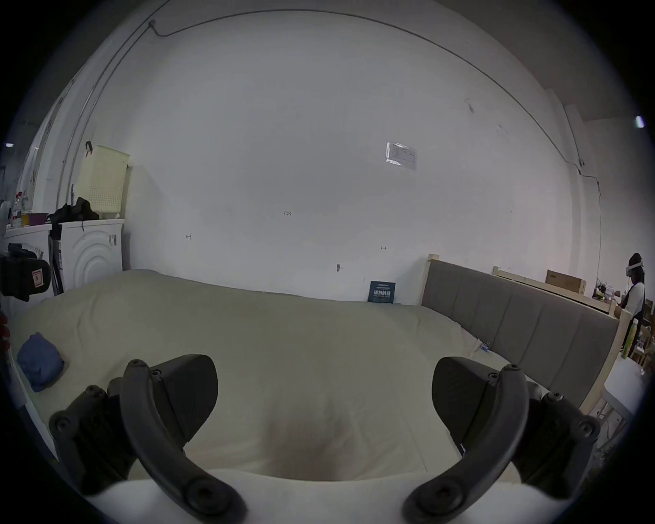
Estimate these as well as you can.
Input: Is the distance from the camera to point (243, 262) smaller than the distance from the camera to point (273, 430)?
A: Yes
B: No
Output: B
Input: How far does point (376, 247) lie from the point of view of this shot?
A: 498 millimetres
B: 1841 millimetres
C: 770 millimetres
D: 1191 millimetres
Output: D
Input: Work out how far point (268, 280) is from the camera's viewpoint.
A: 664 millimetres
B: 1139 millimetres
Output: B
